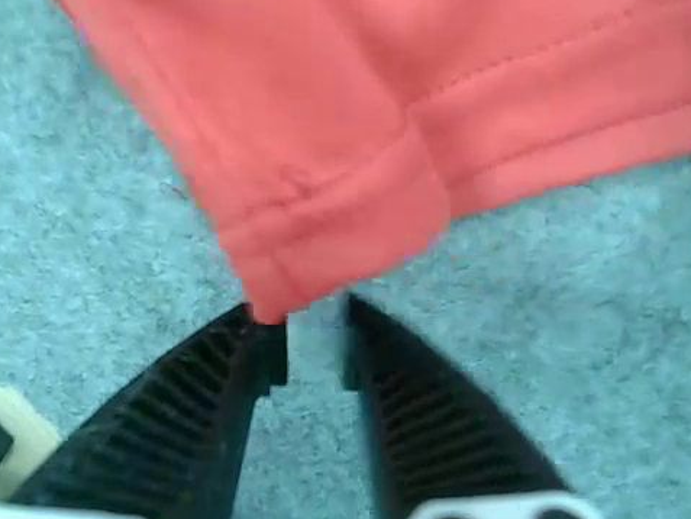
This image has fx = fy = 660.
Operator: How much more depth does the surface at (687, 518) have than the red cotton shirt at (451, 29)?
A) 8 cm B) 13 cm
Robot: A
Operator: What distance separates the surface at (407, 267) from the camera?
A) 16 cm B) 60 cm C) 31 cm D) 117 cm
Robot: A
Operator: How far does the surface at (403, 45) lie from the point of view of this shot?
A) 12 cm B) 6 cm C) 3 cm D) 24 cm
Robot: A
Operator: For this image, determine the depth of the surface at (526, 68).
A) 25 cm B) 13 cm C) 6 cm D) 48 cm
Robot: B
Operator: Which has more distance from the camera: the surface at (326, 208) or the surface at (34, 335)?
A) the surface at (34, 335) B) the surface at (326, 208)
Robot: A
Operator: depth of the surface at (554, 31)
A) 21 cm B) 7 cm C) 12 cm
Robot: C
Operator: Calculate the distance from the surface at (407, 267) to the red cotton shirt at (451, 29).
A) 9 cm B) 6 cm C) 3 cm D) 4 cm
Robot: B
